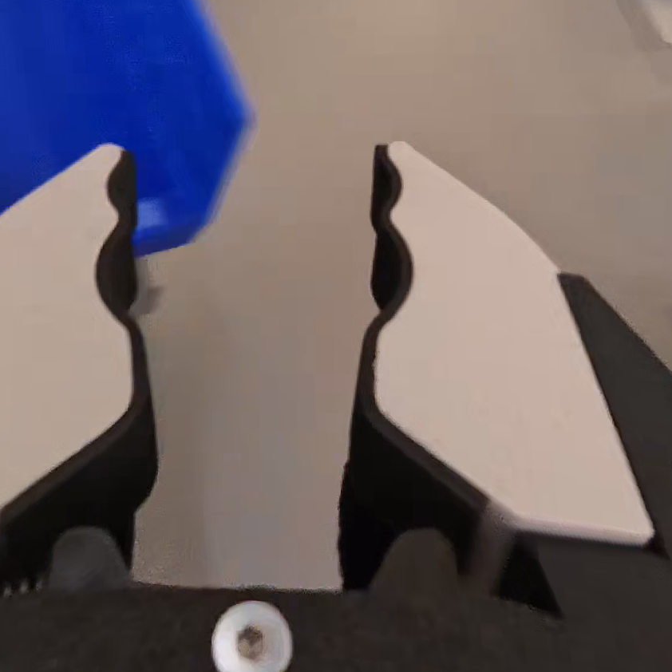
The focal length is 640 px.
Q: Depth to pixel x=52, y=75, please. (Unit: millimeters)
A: 261 millimeters
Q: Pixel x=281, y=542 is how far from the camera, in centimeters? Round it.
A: 27 centimeters
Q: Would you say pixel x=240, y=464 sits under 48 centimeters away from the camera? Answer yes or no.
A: yes
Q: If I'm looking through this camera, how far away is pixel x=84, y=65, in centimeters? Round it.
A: 26 centimeters
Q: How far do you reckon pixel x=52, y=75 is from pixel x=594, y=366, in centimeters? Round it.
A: 27 centimeters
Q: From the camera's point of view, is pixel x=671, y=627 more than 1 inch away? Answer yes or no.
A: yes
